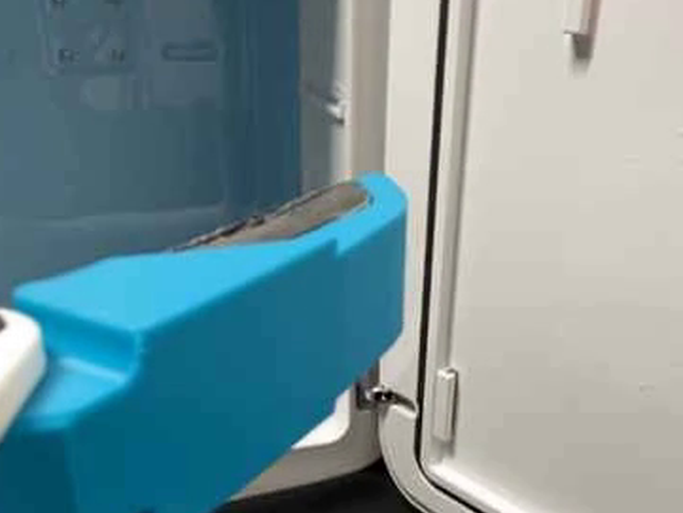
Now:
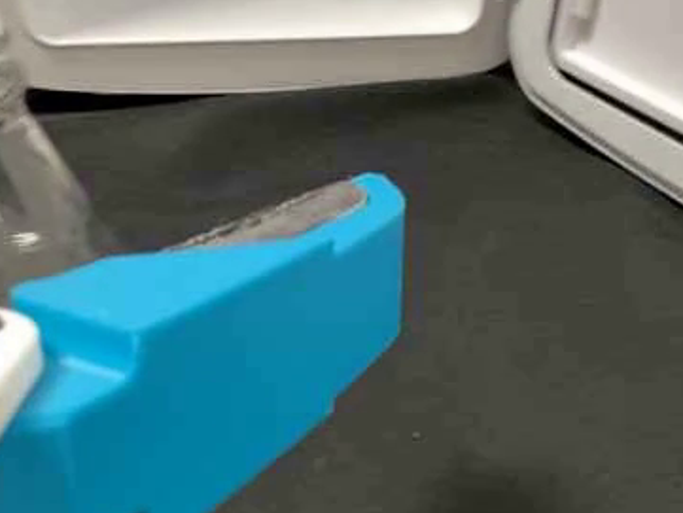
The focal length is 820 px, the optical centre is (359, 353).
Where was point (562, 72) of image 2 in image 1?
[433, 483]
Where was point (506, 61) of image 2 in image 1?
[379, 462]
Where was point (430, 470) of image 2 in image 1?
out of view
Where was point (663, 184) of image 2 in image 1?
out of view
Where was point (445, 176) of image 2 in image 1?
out of view
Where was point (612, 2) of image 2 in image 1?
[464, 429]
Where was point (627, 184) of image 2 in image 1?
out of view
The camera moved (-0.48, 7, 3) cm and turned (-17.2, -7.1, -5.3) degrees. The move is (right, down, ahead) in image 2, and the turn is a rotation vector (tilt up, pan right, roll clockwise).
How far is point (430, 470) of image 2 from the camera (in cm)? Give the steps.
Match in image 1: out of view, so can't triangulate
Depth by eye: about 24.4 cm
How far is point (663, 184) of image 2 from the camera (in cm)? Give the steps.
Match in image 1: out of view, so can't triangulate
Depth by eye: about 34.0 cm
